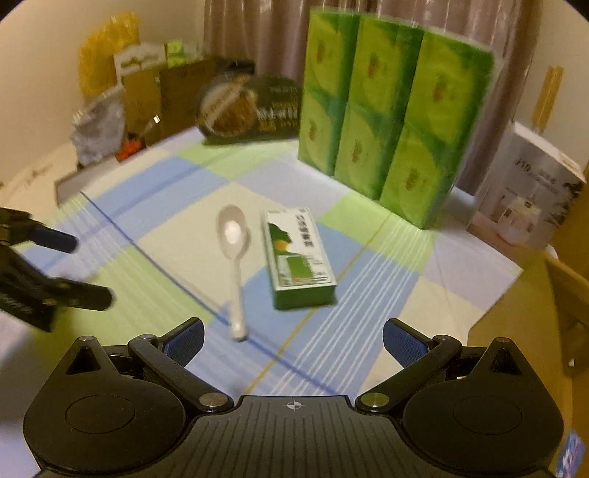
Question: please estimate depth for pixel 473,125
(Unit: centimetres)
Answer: 24.6

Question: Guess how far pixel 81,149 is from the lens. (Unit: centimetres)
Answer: 80.0

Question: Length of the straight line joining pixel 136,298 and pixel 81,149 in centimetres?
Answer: 99.4

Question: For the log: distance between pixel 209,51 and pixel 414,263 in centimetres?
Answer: 185.5

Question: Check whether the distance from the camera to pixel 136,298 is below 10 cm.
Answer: no

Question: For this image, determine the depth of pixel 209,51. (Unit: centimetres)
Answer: 138.7

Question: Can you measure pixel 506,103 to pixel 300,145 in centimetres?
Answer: 109.0

